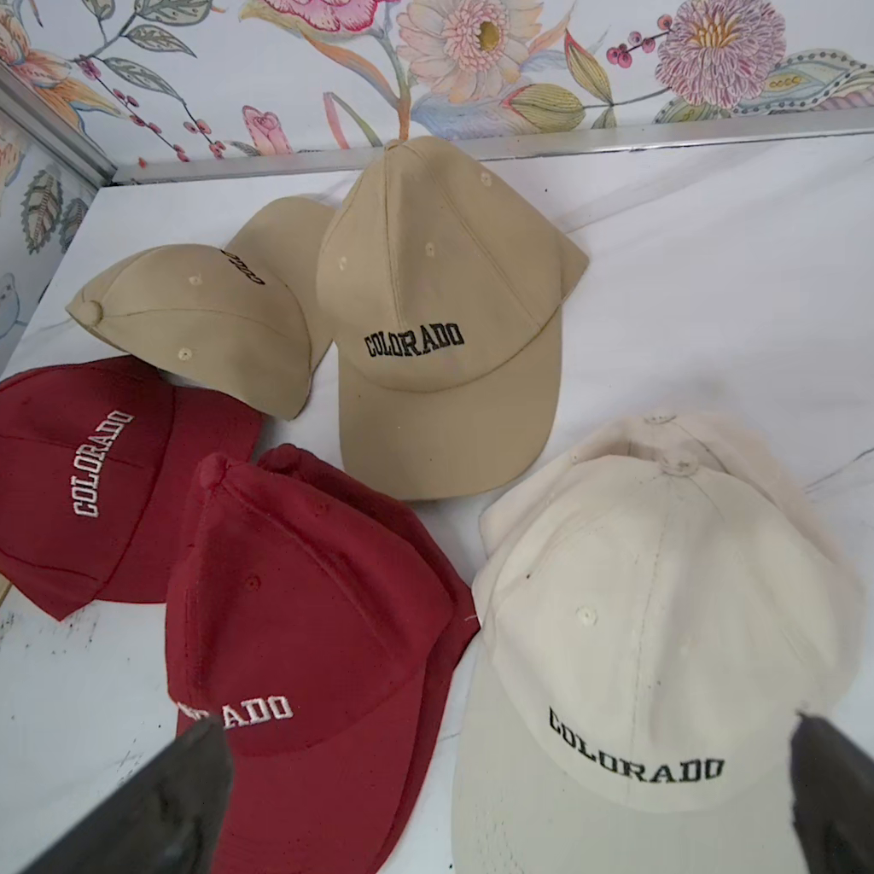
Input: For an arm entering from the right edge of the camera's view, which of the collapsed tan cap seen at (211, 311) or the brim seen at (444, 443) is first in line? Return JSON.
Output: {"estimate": "the brim"}
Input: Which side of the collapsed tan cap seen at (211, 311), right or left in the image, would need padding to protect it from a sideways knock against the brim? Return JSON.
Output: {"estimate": "right"}
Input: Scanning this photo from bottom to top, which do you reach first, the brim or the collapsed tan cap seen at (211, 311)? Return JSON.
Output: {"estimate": "the brim"}
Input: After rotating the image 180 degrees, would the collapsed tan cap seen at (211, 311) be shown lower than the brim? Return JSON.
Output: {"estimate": "yes"}
